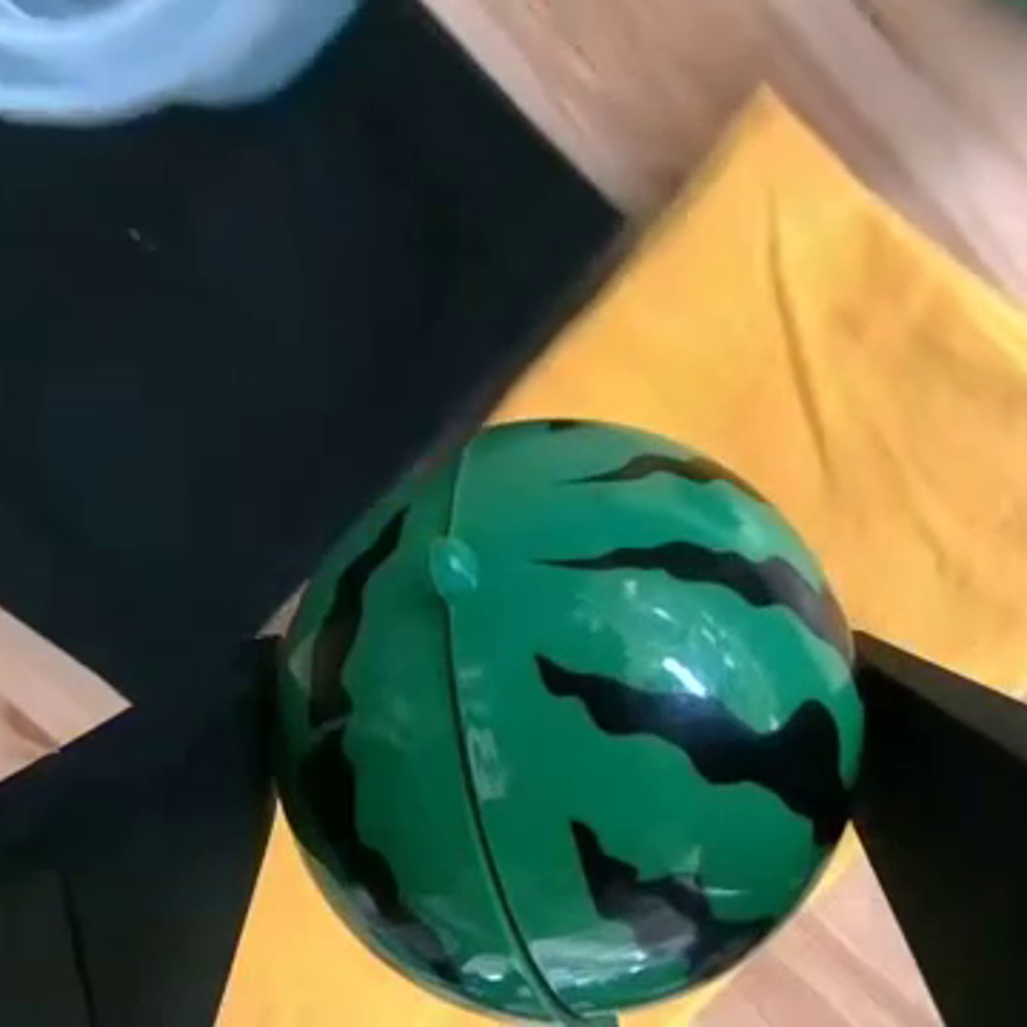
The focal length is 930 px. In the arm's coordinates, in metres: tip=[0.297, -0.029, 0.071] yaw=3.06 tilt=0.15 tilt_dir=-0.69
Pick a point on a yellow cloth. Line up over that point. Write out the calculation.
Yellow cloth: at (785, 340)
Going straight down, the gripper lands at: (567, 672)
Offset right in the picture ≈ 0.035 m
Offset up in the picture ≈ 0.033 m
Picture right, in the arm's axes = (cos(yaw), sin(yaw)) = (cos(3.06), sin(3.06)) = (-0.997, 0.082)
Picture up, in the arm's axes = (-sin(yaw), cos(yaw)) = (-0.082, -0.997)
Move = offset right * picture right + offset up * picture up = 0.035 * (-0.997, 0.082) + 0.033 * (-0.082, -0.997) = (-0.038, -0.030) m
Goal = tip + move = (0.297, -0.029) + (-0.038, -0.030) = (0.259, -0.059) m
Distance to move = sqrt((-0.038)^2 + (-0.030)^2) = 0.048 m
Lined up to begin with (within 0.02 m)? 0.048 >= 0.02, so no
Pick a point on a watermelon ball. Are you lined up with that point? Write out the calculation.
Watermelon ball: at (569, 717)
Going straight down, the gripper lands at: (567, 672)
Offset right in the picture ≈ 0.001 m
Offset up in the picture ≈ 0.011 m, ignoring height (the point only appears below the landing spot because of the viewpoint)
Picture right, in the arm's axes = (cos(yaw), sin(yaw)) = (cos(3.06), sin(3.06)) = (-0.997, 0.082)
Picture up, in the arm's axes = (-sin(yaw), cos(yaw)) = (-0.082, -0.997)
Move = offset right * picture right + offset up * picture up = 0.001 * (-0.997, 0.082) + 0.011 * (-0.082, -0.997) = (-0.002, -0.011) m
Goal = tip + move = (0.297, -0.029) + (-0.002, -0.011) = (0.295, -0.040) m
Distance to move = sqrt((-0.002)^2 + (-0.011)^2) = 0.011 m
Lined up (within 0.02 m)? 0.011 < 0.02, so yes
